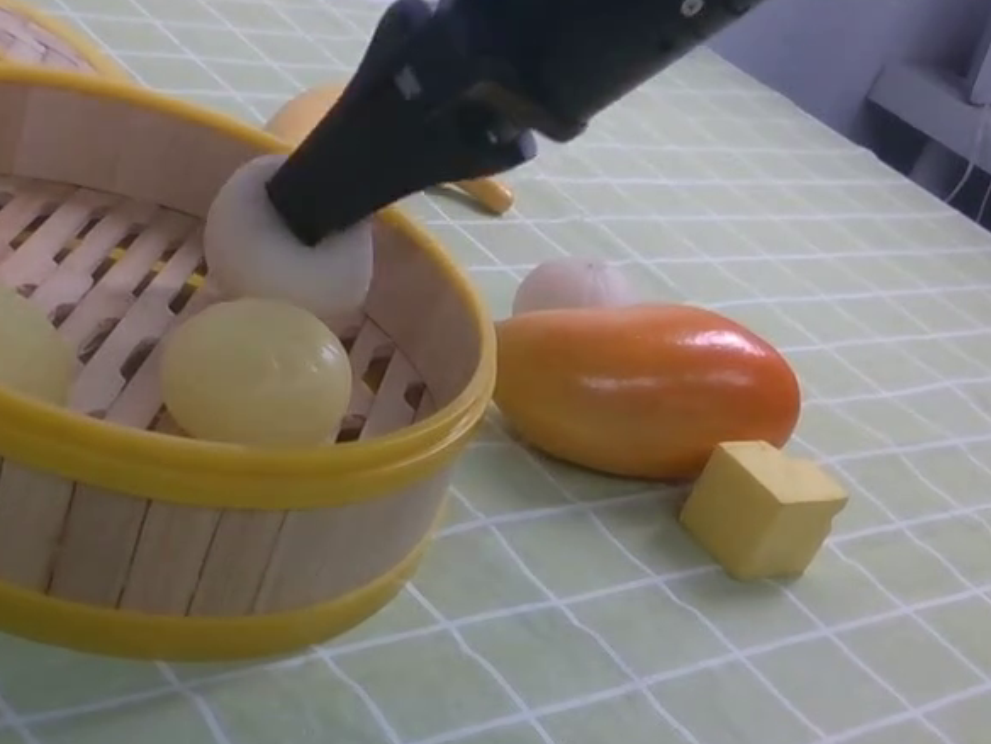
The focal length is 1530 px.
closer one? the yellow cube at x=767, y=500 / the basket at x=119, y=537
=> the basket
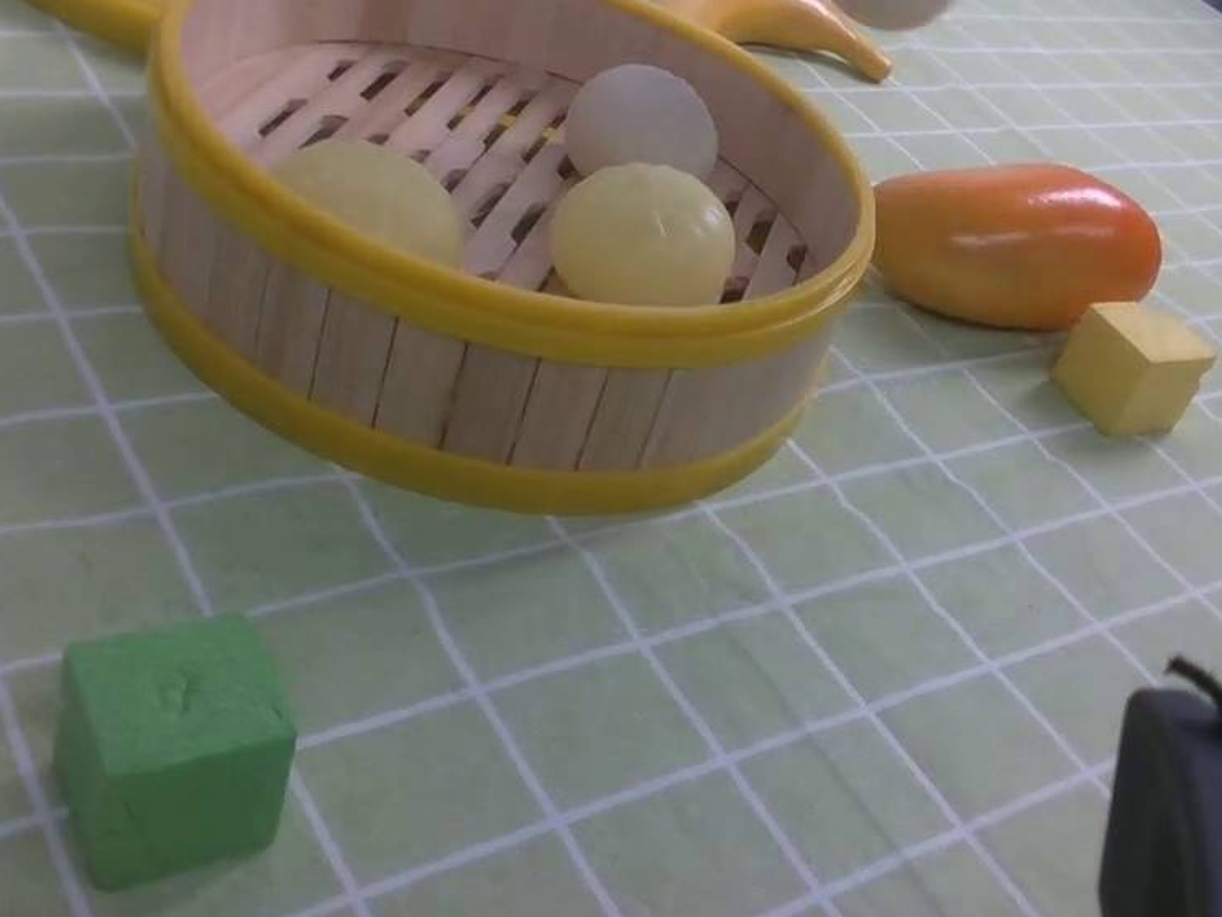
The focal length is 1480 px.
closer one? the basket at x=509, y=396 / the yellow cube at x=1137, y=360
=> the basket
